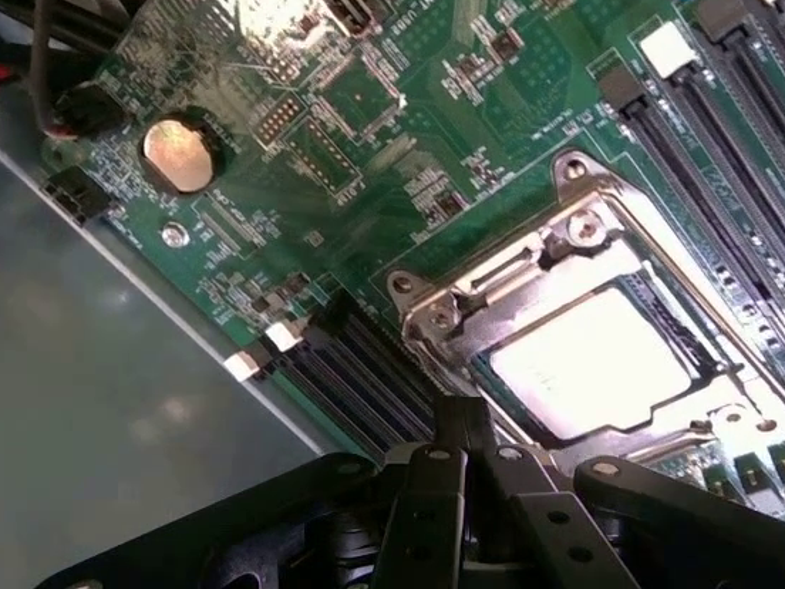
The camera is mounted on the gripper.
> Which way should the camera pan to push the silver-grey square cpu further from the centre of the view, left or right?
left
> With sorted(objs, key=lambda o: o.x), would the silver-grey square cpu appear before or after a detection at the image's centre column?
after
